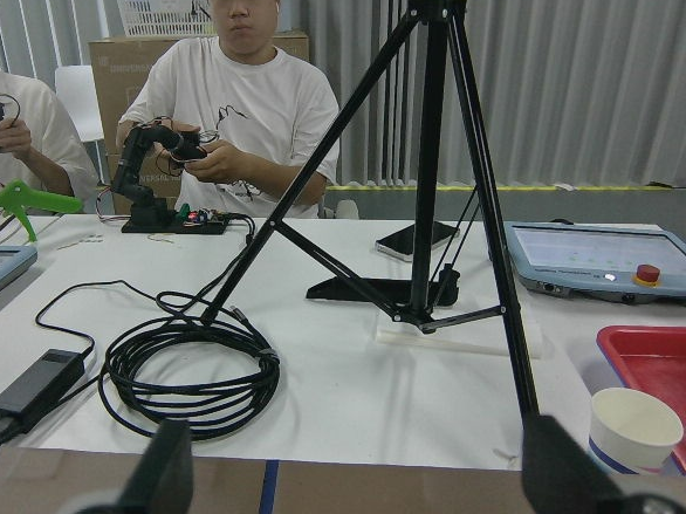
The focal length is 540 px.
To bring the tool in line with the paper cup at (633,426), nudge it right.
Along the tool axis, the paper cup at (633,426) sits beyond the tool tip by 11 in.
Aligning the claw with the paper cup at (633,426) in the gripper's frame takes 10 in to the right and 6 in down.
